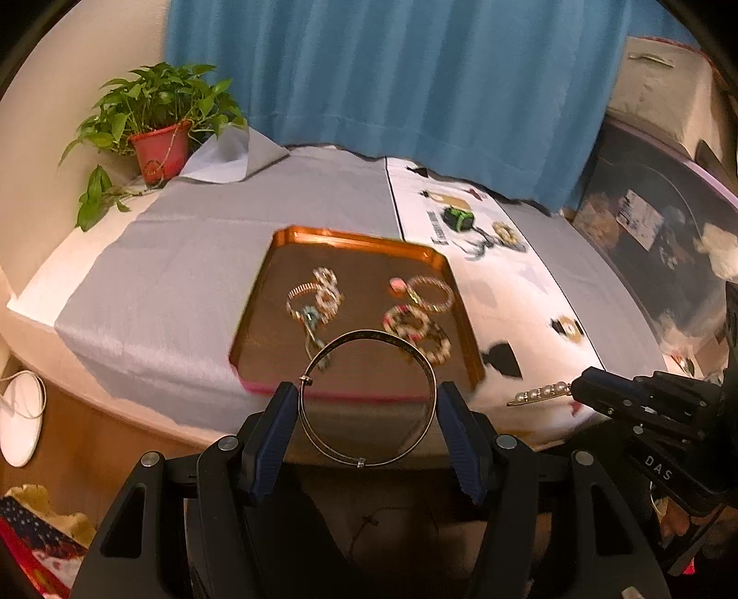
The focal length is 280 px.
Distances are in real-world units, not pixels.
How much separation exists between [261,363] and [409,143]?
708 millimetres

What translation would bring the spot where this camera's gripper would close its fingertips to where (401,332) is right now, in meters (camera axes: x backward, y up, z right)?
(-0.176, 0.014, 0.037)

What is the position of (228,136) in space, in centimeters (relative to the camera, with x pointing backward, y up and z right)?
(-49.5, 39.9, -31.3)

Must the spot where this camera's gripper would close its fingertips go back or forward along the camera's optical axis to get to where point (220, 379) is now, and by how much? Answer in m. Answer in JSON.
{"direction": "forward", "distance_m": 0.111}

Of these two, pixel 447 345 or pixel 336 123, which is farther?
pixel 336 123

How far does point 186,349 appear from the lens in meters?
0.246

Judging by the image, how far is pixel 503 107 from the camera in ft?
1.721

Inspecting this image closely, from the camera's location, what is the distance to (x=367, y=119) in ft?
1.992

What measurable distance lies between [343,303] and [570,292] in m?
0.450

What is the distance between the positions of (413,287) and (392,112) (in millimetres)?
532

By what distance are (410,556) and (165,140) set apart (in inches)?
43.77

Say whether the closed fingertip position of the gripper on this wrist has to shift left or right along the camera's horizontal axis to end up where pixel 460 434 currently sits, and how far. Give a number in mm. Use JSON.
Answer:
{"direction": "right", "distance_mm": 30}

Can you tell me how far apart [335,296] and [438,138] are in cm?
57.7

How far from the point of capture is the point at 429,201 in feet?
1.928

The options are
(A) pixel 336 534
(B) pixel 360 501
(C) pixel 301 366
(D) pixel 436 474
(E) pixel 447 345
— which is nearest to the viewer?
(C) pixel 301 366

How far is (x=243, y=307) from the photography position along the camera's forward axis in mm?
296

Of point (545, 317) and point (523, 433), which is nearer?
point (523, 433)

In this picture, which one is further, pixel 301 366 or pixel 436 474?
pixel 436 474

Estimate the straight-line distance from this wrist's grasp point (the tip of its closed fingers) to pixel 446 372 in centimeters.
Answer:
17.7

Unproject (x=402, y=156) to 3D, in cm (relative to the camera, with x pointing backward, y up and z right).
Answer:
(-71.6, 44.5, 10.0)

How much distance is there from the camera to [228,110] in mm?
435

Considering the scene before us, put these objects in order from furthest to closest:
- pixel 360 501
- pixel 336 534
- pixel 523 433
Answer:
pixel 360 501 > pixel 336 534 > pixel 523 433

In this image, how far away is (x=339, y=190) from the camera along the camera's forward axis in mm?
542

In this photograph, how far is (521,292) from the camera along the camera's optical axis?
1.366 ft

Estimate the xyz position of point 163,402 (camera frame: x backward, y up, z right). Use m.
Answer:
(-0.290, -0.117, -0.268)

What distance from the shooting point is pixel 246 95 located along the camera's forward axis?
0.512 metres

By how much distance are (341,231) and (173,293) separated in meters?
0.248
